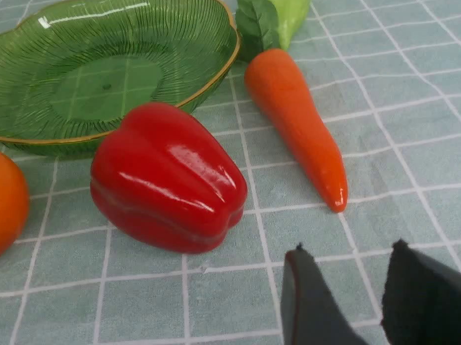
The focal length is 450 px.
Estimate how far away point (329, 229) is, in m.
0.265
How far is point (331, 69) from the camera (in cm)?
37.9
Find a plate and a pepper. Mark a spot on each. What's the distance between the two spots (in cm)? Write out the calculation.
Plate: pixel (130, 47), depth ≈ 46.4 cm
Pepper: pixel (170, 189), depth ≈ 23.7 cm
Gap across the image ≈ 14.6 cm
Depth gap = 46.4 - 23.7 = 22.7 cm
Straight-line distance = √(gap across the image² + depth gap²) = √(14.6² + 22.7²) = 27.0 cm
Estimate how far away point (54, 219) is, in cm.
30.9
